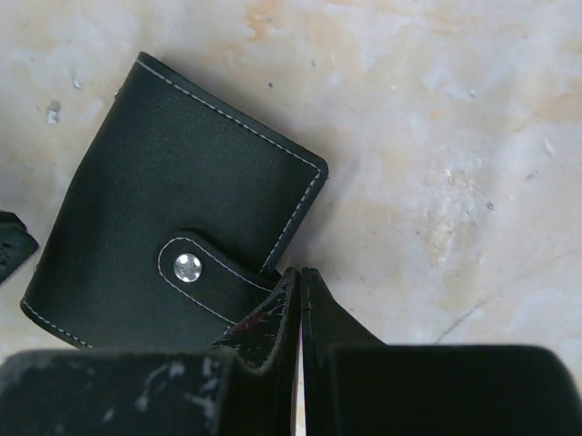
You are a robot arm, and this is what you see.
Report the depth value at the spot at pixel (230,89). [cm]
14 cm, roughly.
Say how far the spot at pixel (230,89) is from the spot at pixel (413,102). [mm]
They're about 65 mm apart.
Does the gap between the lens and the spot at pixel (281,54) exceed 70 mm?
Yes.
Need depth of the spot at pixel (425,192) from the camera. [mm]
Somewhere near 140 mm.
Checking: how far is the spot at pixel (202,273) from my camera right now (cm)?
Looks like 13 cm.
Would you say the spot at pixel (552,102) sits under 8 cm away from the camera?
No.
